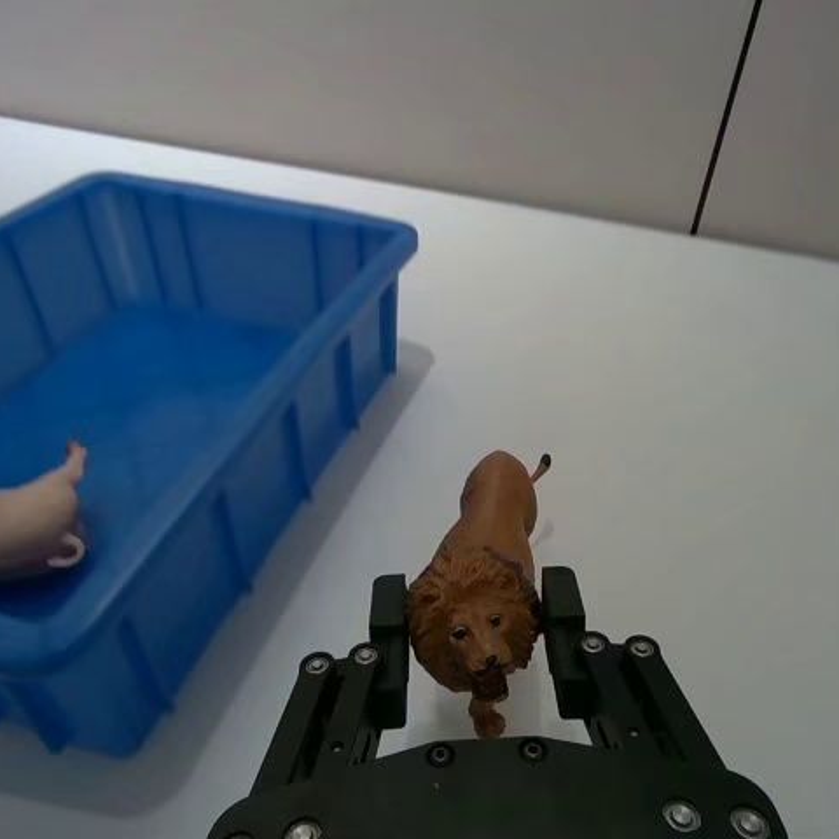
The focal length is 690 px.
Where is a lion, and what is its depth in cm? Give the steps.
Pixel: (488, 526)
Edges: (410, 589), (537, 596)
Size in the image = √((537 − 410)² + (596 − 589)²) = 127 px
Actual size ≈ 3.0 cm
Depth = focal length × actual size ÷ size in the image = 690 × 3.0 ÷ 127 = 16.3 cm
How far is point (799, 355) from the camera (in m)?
0.387
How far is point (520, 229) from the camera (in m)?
0.490
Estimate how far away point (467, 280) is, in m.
0.431
